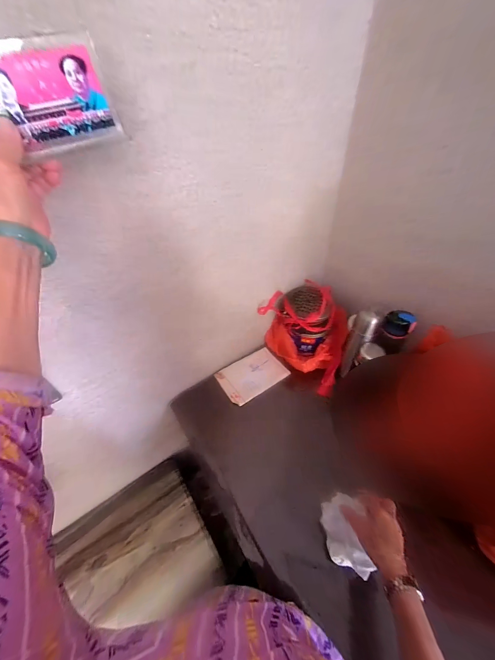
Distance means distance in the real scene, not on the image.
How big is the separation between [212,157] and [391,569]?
698 mm

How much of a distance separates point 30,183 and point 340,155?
1.972 feet

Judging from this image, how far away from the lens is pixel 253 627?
0.794 ft

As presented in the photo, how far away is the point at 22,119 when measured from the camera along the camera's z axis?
0.807 ft

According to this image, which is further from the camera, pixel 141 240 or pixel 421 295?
pixel 421 295

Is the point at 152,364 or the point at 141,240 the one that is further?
the point at 152,364

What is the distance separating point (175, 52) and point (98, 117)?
16.2 cm

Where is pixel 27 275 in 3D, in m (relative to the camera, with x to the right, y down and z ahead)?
(-0.217, -0.053, 0.251)

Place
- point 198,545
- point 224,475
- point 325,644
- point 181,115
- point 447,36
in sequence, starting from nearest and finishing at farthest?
1. point 325,644
2. point 181,115
3. point 447,36
4. point 224,475
5. point 198,545

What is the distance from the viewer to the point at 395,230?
558 mm

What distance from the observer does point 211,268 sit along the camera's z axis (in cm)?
56.1

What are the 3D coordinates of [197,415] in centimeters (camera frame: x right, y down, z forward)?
(-13.8, 23.6, 69.9)

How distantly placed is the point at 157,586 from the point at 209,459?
35.0 cm

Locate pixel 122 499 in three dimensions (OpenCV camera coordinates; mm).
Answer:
(-397, 540, 808)

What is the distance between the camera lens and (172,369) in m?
0.67

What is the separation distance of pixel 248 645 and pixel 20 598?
187 millimetres

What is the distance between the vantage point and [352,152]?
0.59 metres

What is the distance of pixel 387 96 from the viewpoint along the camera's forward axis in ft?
1.68

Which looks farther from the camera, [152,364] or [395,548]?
[152,364]

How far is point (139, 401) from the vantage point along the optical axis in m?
0.68

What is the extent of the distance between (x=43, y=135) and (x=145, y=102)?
152 mm

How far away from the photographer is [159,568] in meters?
0.69

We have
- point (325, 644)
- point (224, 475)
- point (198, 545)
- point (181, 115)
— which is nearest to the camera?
point (325, 644)
